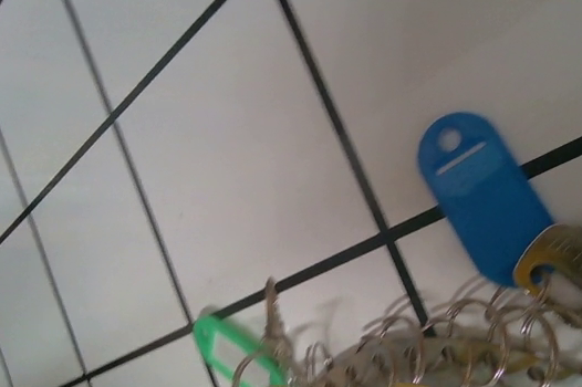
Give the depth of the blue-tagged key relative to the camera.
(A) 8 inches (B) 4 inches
(B)
